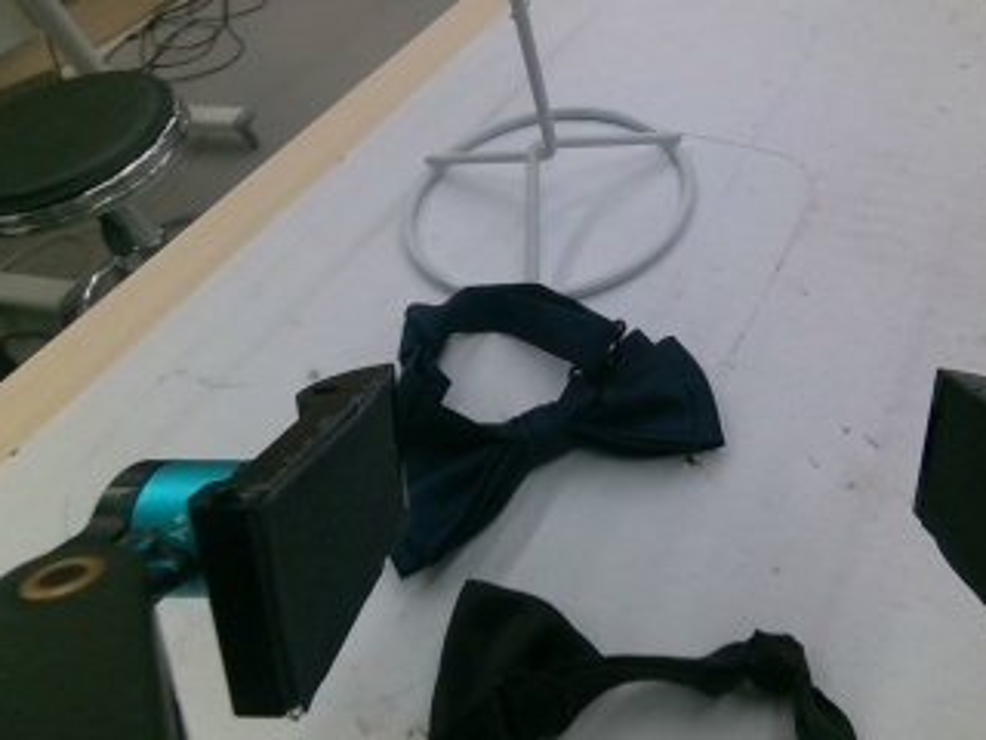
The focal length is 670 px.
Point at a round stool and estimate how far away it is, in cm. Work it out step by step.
Position in the image: (47, 164)
Edges: (8, 236), (171, 91)
Size in the image = √((171 − 8)² + (236 − 91)²) = 218 px
Physical size ≈ 27.8 cm
Distance = focal length × physical size ÷ size in the image = 670 × 27.8 ÷ 218 = 85.4 cm
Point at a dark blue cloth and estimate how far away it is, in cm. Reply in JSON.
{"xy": [633, 408], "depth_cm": 22.4}
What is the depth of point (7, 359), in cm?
124.2
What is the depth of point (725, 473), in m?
0.219
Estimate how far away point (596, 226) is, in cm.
30.0
